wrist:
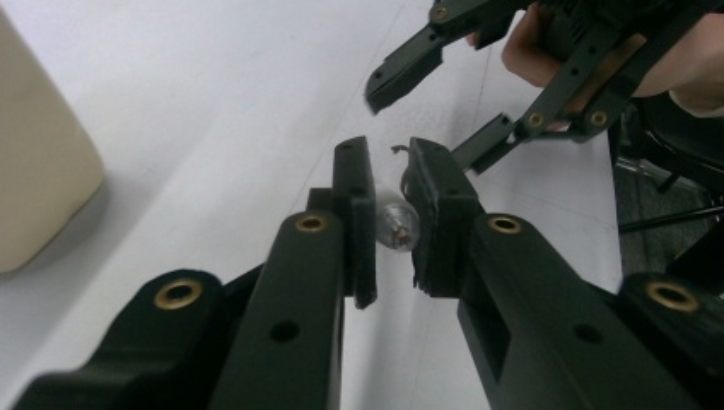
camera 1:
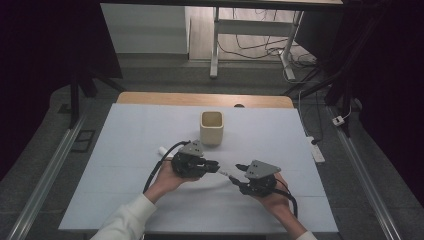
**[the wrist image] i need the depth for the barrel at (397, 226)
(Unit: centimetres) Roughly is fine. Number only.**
10

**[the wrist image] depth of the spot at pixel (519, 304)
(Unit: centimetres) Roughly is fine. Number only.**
6

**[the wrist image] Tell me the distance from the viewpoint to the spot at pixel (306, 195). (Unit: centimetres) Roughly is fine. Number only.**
22

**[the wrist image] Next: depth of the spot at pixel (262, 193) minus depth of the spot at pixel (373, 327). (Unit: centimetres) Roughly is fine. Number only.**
3

